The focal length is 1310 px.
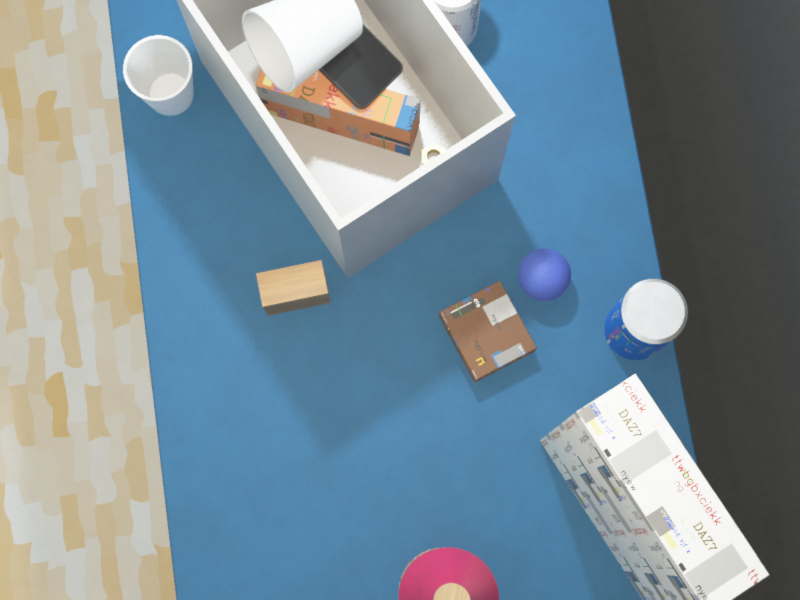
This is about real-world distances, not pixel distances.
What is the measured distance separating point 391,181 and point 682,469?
510 mm

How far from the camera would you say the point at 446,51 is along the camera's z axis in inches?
51.08

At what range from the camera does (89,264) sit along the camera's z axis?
2.082 metres

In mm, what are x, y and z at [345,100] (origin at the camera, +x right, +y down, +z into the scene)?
(-57, -209, 1378)

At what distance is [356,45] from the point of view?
1374mm

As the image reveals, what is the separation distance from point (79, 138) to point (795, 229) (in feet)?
4.043

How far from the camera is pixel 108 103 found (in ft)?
6.996

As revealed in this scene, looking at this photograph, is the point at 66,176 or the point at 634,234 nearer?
the point at 634,234

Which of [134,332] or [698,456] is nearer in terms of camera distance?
[698,456]

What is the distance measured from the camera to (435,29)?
1286 mm

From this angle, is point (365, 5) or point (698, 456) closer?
point (365, 5)

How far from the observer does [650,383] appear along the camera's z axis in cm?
141.5

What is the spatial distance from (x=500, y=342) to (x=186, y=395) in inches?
13.44

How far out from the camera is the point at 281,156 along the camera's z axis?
1296mm

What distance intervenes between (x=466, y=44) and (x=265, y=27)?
9.83 inches

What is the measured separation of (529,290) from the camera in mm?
1393

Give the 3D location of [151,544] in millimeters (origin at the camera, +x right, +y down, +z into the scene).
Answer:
(-378, 372, 2001)
